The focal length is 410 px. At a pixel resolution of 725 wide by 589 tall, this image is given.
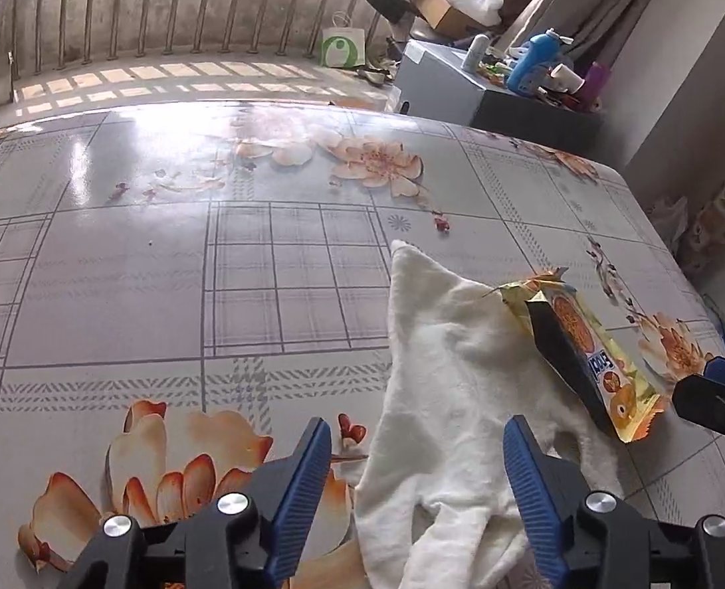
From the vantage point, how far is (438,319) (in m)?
0.191

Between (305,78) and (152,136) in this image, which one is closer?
(152,136)

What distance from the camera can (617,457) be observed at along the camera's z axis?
6.64 inches

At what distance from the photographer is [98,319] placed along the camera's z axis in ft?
0.513

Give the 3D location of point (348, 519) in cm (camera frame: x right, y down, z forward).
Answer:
(-0.7, 7.9, 13.0)

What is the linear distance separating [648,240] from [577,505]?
15.76 inches

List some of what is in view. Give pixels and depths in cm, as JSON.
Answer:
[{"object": "white cloth", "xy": [457, 409], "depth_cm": 15.6}, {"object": "table", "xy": [151, 302], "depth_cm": 17.0}, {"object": "wrapper", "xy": [590, 362], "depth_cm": 17.2}]

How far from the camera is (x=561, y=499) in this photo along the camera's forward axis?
7.2 cm

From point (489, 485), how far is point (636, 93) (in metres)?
1.436

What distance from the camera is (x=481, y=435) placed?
0.477ft

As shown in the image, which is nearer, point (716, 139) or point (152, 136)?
point (152, 136)

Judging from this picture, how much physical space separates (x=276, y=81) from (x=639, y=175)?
4.866 feet

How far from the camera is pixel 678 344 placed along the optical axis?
248 mm

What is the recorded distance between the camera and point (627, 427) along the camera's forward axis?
160 millimetres

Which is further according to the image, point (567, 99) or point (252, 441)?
point (567, 99)

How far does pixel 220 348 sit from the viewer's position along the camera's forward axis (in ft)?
0.538

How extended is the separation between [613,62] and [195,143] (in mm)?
1464

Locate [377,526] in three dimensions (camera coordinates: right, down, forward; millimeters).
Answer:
(3, 80, 126)
